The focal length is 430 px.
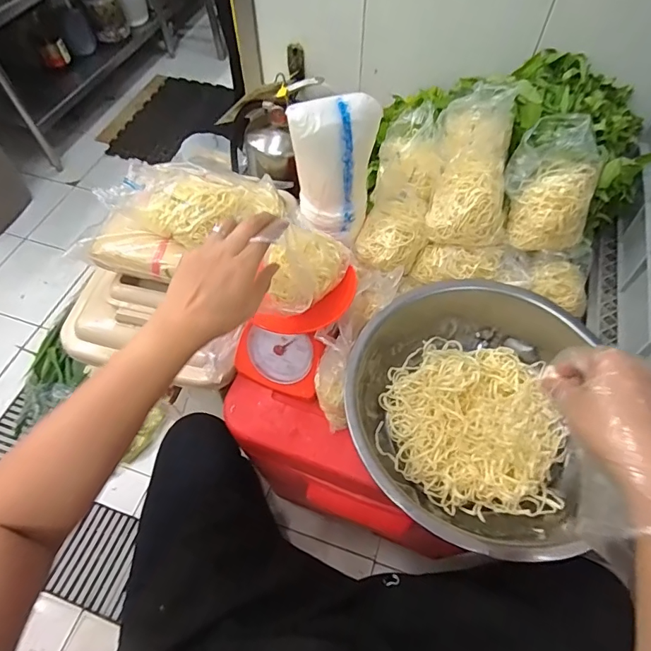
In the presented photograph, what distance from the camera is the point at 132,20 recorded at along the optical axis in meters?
1.99

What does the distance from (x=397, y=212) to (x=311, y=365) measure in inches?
10.70

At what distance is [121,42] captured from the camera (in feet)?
6.50

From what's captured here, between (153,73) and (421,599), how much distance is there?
2568 mm

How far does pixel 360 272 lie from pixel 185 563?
463mm

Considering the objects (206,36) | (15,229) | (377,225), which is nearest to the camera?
(377,225)

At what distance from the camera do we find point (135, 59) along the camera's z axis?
212.9 centimetres

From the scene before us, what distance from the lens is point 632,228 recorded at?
69.3cm

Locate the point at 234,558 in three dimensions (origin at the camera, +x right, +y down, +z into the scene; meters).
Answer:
(-0.121, 0.311, 0.579)

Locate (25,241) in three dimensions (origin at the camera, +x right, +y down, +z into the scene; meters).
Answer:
(-1.137, -0.320, 1.643)

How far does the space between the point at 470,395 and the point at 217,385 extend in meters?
0.38

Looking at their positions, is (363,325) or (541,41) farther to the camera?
(541,41)

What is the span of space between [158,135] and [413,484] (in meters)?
2.00

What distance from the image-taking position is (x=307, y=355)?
63.9cm

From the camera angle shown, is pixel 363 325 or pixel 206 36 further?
pixel 206 36

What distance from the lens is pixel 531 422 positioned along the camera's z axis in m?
0.59

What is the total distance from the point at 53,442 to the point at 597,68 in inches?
36.77

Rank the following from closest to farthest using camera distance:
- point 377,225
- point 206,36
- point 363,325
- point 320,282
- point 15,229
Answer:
1. point 320,282
2. point 363,325
3. point 377,225
4. point 15,229
5. point 206,36

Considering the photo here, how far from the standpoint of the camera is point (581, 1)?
666 millimetres

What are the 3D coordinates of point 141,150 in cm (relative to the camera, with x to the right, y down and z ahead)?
(-81.8, -78.0, 192.6)

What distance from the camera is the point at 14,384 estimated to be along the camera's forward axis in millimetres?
1359

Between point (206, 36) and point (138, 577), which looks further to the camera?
point (206, 36)

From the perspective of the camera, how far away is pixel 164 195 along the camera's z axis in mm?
631
